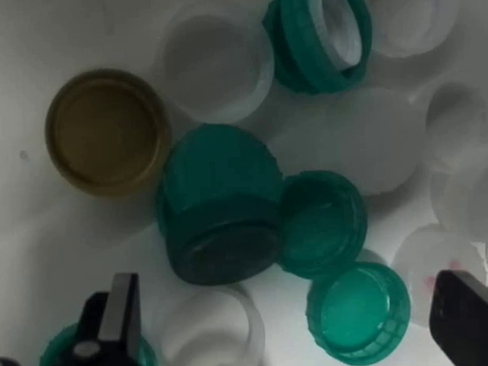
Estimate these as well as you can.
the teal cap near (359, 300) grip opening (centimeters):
4.1
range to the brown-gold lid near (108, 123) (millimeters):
176
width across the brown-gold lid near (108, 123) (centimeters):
4.0
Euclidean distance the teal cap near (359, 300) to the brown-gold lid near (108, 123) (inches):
4.7
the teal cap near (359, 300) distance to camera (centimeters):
21.2
